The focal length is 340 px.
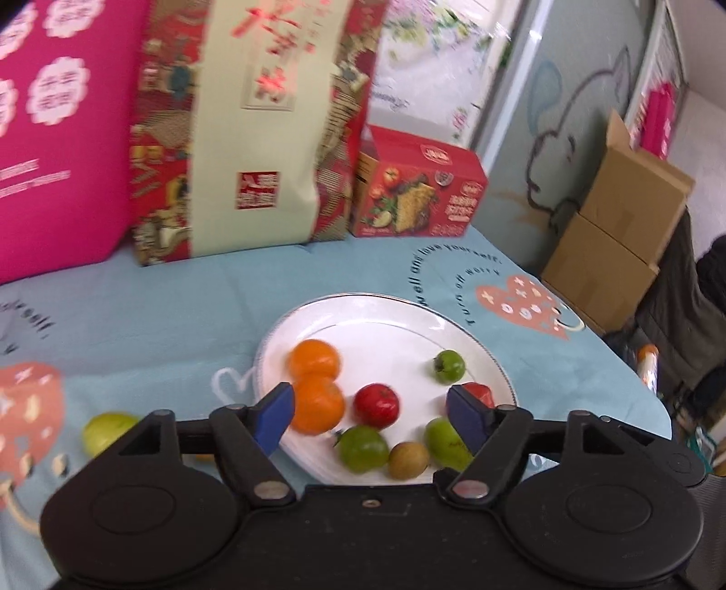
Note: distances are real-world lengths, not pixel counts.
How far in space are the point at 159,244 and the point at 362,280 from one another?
22.1cm

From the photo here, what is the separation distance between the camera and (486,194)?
0.777m

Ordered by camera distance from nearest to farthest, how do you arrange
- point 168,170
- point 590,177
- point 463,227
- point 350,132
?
point 168,170
point 350,132
point 463,227
point 590,177

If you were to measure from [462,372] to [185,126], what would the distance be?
0.317 m

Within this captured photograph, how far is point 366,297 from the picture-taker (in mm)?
308

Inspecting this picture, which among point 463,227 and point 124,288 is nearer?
point 124,288

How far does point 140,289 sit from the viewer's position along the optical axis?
0.864 feet

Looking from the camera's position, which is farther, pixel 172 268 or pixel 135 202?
pixel 172 268

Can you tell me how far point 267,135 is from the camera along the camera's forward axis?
0.270 metres

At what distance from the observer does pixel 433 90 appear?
1.661 ft

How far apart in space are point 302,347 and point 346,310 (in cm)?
7.6

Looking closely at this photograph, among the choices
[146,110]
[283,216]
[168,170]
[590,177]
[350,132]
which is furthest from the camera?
[590,177]

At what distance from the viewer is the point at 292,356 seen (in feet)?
0.760

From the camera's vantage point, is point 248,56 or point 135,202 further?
point 135,202

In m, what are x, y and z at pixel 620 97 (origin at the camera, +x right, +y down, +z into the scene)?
(0.921, -0.788, 0.795)

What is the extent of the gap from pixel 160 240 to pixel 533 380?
15.90 inches

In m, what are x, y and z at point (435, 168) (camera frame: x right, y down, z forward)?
(0.088, -0.195, 0.429)

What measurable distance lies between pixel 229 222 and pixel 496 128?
601 mm

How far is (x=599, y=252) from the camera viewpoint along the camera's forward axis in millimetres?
911

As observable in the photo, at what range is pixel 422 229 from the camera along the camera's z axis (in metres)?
0.491

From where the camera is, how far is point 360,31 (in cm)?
26.5

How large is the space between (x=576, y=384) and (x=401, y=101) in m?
0.508

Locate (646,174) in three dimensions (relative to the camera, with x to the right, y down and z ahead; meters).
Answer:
(0.862, -0.426, 0.728)
